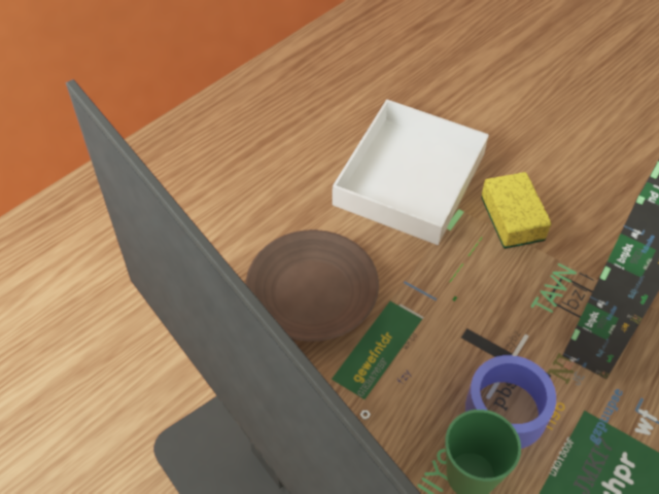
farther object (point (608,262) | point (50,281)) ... Point (50,281)
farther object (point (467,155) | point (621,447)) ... Point (467,155)
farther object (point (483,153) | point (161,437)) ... Point (483,153)
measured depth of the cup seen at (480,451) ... 970 millimeters
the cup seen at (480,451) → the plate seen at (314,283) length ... 300 millimeters
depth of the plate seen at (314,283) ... 1110 millimeters
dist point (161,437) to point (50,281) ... 277 millimeters
